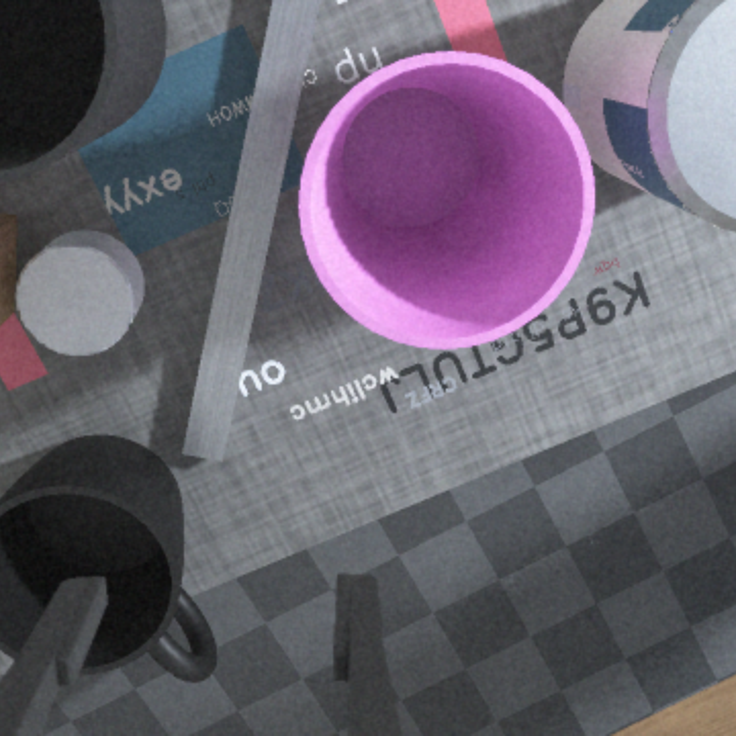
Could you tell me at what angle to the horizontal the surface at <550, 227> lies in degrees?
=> 84
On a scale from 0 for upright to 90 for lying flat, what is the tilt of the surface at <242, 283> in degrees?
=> 90
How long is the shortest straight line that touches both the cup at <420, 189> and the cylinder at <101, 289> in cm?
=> 7.7
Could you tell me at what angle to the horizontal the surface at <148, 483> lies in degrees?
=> 85
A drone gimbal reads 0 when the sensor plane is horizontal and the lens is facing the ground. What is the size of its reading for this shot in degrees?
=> 18
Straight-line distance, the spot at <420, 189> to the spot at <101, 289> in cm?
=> 12.1
